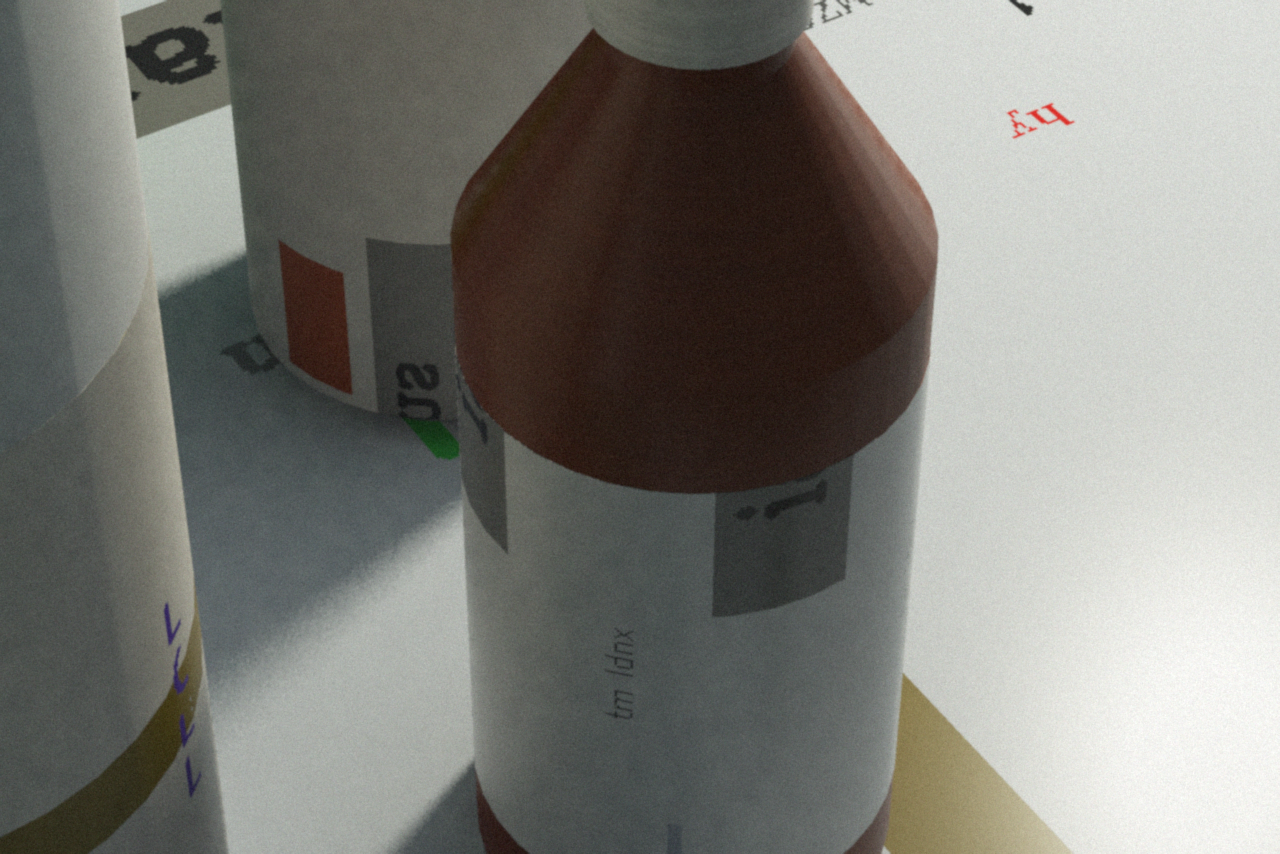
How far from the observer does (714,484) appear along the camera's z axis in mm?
435

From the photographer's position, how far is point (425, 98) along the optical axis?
1.766 ft

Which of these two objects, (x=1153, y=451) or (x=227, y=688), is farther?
(x=1153, y=451)

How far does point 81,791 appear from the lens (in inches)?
16.09

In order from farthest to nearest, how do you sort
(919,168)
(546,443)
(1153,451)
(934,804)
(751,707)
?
(919,168), (1153,451), (934,804), (751,707), (546,443)

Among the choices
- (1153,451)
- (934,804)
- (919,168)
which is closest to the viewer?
(934,804)

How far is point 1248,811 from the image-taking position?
530mm

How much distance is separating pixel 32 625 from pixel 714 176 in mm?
104

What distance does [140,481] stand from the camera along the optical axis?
39.5 cm

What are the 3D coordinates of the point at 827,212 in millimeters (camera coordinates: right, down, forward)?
(25, -28, 425)

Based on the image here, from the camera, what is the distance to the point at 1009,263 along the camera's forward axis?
630 millimetres

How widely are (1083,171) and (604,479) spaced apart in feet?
0.79

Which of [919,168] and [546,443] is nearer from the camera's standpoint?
[546,443]

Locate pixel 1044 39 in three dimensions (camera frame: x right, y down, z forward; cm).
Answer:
(8.5, -8.2, 68.4)

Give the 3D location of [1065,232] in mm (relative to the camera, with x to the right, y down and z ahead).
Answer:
(84, -38, 637)

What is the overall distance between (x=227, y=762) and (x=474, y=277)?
132 millimetres

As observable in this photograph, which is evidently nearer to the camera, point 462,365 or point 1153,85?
point 462,365

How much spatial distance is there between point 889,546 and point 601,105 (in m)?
0.08

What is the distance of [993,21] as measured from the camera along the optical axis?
0.69 meters

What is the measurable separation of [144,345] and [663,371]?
7.2 cm

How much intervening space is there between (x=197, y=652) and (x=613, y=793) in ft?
0.25

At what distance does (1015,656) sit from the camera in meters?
0.55

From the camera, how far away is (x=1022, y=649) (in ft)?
1.82
